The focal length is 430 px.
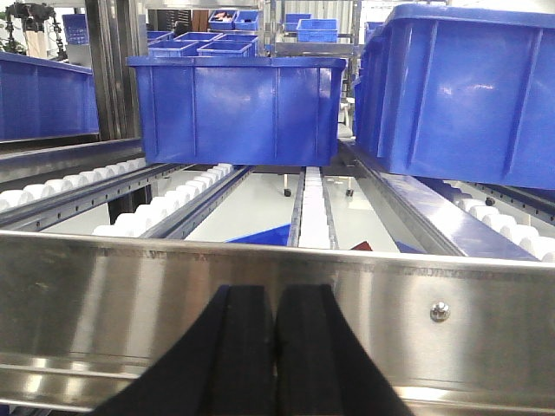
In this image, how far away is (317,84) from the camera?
65.9cm

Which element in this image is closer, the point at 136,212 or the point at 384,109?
the point at 136,212

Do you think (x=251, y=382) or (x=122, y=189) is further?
(x=122, y=189)

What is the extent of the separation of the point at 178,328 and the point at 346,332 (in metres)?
0.15

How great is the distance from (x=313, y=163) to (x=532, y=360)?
1.687ft

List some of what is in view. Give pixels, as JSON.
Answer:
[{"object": "band", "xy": [103, 294]}]

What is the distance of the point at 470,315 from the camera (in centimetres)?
20.3

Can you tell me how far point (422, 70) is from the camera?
447 mm

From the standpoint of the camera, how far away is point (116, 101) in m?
0.90

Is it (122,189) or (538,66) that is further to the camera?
(122,189)

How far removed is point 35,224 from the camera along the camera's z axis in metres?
0.42

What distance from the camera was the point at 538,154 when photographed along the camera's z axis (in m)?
0.46

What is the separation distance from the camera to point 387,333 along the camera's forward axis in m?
0.21

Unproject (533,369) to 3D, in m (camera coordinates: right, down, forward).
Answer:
(0.125, 0.086, 0.204)

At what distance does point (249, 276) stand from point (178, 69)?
0.53 metres

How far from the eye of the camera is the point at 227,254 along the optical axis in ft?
0.68

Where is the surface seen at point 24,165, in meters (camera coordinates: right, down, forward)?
(-0.332, -0.031, 0.594)

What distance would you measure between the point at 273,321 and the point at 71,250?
0.526 feet
